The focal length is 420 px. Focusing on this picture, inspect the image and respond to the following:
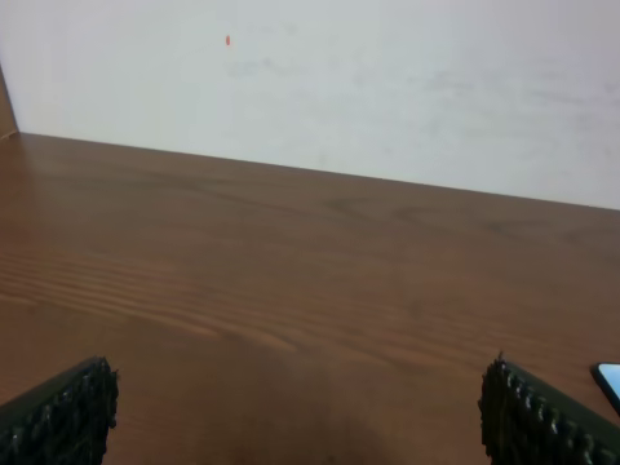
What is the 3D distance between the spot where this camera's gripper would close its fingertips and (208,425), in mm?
197

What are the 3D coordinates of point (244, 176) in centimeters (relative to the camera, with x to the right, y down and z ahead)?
(-9.1, -7.8, 58.3)

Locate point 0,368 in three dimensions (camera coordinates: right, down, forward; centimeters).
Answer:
(-21.3, 9.4, 28.2)

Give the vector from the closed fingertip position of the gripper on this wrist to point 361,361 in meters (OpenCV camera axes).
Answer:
(0.041, 0.063, 0.222)

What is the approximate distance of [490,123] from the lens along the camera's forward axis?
0.556m

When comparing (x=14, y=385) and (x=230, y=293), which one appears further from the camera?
(x=230, y=293)

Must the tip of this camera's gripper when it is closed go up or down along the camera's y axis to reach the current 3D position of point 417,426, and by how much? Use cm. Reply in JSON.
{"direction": "down", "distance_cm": 9.3}

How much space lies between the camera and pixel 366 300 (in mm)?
379

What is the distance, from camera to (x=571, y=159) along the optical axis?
0.565m

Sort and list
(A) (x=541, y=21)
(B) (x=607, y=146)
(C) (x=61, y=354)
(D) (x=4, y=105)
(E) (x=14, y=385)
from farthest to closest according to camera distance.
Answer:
(D) (x=4, y=105), (B) (x=607, y=146), (A) (x=541, y=21), (C) (x=61, y=354), (E) (x=14, y=385)

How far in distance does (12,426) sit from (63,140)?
0.697 meters

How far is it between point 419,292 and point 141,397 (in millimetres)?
251

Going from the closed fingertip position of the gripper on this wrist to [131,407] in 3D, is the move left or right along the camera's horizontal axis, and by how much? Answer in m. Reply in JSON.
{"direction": "left", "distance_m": 0.113}

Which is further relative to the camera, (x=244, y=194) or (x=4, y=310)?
(x=244, y=194)

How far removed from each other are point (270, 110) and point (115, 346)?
1.278 ft

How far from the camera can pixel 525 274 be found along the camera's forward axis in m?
0.436

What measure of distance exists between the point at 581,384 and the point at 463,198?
31.1 cm

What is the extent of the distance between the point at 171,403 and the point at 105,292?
135mm

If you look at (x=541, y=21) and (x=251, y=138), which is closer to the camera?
(x=541, y=21)

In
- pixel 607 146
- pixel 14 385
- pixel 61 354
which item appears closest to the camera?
pixel 14 385

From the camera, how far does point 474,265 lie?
442 millimetres

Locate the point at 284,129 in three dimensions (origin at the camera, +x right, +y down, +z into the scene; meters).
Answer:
(-0.036, -0.146, 0.599)

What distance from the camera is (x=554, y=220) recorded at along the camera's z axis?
0.548 m

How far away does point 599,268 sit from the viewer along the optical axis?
458 mm

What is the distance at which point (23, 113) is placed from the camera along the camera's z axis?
641mm

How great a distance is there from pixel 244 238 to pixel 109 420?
1.178ft

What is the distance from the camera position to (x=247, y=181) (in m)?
0.571
